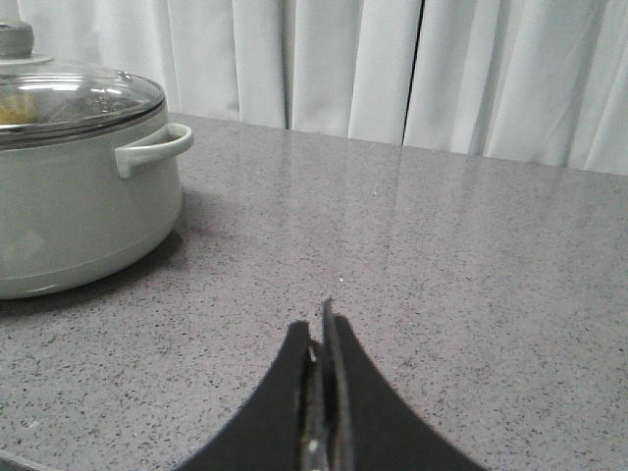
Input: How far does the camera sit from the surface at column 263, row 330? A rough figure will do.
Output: 0.37 meters
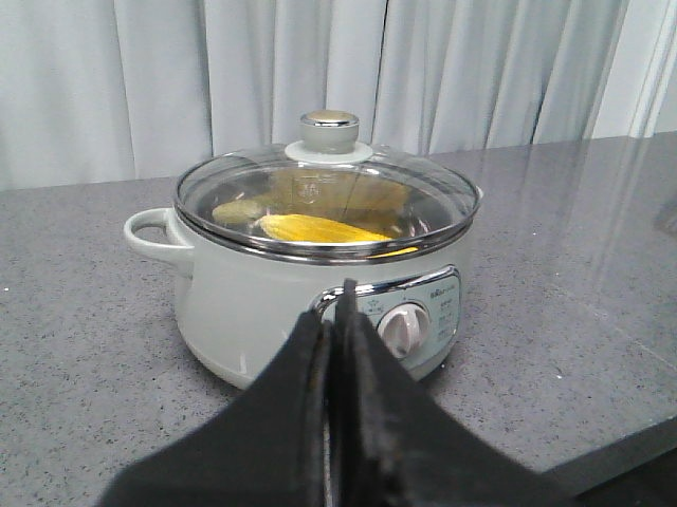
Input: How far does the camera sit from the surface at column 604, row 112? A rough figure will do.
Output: 1.17 meters
